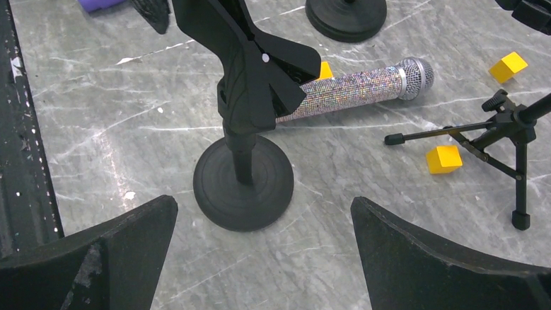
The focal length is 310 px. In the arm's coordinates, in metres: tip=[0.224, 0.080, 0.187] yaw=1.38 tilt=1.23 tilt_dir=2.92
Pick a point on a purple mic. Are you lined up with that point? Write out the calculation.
Purple mic: at (360, 89)
Where the gripper would land if it went straight down: (256, 245)
Offset right in the image ~ 0.114 m
Offset up in the image ~ 0.169 m
Image right, in the arm's axes = (cos(yaw), sin(yaw)) = (cos(1.38), sin(1.38)) = (0.190, 0.982)
Image up, in the arm's axes = (-sin(yaw), cos(yaw)) = (-0.982, 0.190)
Move = offset right * image right + offset up * image up = 0.114 * (0.190, 0.982) + 0.169 * (-0.982, 0.190) = (-0.144, 0.144) m
Goal = tip + move = (0.224, 0.080) + (-0.144, 0.144) = (0.080, 0.224) m
Length of the move = sqrt((-0.144)**2 + 0.144**2) = 0.204 m
Lined up (within 0.02 m)? 0.204 >= 0.02, so no
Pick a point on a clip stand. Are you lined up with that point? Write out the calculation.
Clip stand: at (347, 19)
Where the gripper would land if it went straight down: (256, 245)
Offset right in the image ~ 0.117 m
Offset up in the image ~ 0.295 m
Image right, in the arm's axes = (cos(yaw), sin(yaw)) = (cos(1.38), sin(1.38)) = (0.190, 0.982)
Image up, in the arm's axes = (-sin(yaw), cos(yaw)) = (-0.982, 0.190)
Move = offset right * image right + offset up * image up = 0.117 * (0.190, 0.982) + 0.295 * (-0.982, 0.190) = (-0.267, 0.171) m
Goal = tip + move = (0.224, 0.080) + (-0.267, 0.171) = (-0.043, 0.251) m
Length of the move = sqrt((-0.267)**2 + 0.171**2) = 0.317 m
Lined up (within 0.02 m)? 0.317 >= 0.02, so no
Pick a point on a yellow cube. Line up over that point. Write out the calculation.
Yellow cube: at (511, 64)
Where the gripper would land if it went straight down: (256, 245)
Offset right in the image ~ 0.327 m
Offset up in the image ~ 0.227 m
Image right, in the arm's axes = (cos(yaw), sin(yaw)) = (cos(1.38), sin(1.38)) = (0.190, 0.982)
Image up, in the arm's axes = (-sin(yaw), cos(yaw)) = (-0.982, 0.190)
Move = offset right * image right + offset up * image up = 0.327 * (0.190, 0.982) + 0.227 * (-0.982, 0.190) = (-0.161, 0.364) m
Goal = tip + move = (0.224, 0.080) + (-0.161, 0.364) = (0.063, 0.444) m
Length of the move = sqrt((-0.161)**2 + 0.364**2) = 0.398 m
Lined up before the move (within 0.02 m)? 0.398 >= 0.02, so no
